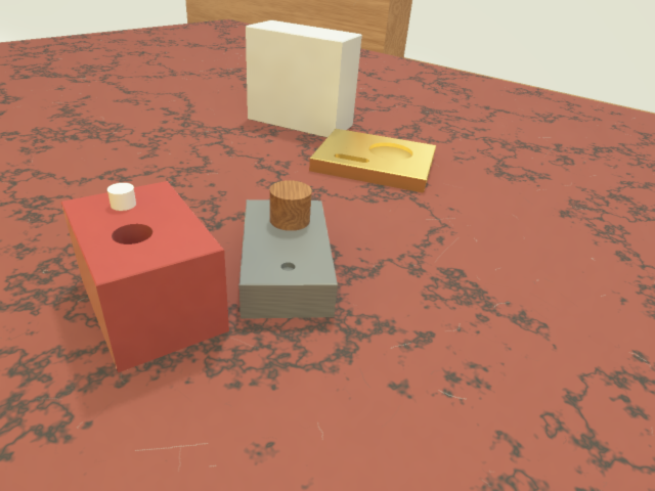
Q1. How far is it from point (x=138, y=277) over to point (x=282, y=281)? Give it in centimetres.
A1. 6.9 centimetres

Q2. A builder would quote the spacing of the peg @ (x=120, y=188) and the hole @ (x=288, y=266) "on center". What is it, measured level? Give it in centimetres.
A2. 8.1 centimetres

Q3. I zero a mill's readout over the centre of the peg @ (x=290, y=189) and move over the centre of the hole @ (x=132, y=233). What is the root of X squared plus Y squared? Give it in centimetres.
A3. 9.3 centimetres

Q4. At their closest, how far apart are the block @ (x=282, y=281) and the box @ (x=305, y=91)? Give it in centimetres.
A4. 16.6 centimetres

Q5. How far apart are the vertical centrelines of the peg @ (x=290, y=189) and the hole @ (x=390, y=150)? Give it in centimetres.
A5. 16.4 centimetres

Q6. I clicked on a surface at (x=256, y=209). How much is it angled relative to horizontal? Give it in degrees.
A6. 0°

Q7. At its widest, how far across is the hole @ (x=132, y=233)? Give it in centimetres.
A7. 1.7 centimetres

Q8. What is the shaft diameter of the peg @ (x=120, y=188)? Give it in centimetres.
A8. 1.1 centimetres

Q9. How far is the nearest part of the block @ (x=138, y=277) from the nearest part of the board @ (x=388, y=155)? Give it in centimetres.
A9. 14.9 centimetres

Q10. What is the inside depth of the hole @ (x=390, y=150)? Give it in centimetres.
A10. 0.4 centimetres

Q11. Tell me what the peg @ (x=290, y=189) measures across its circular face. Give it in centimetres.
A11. 2.4 centimetres

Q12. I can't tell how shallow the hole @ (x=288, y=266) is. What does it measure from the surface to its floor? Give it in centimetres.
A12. 0.3 centimetres

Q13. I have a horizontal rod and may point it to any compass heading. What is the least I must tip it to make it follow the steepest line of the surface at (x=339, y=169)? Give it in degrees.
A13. 89°

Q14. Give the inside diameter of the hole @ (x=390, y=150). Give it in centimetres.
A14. 3.8 centimetres

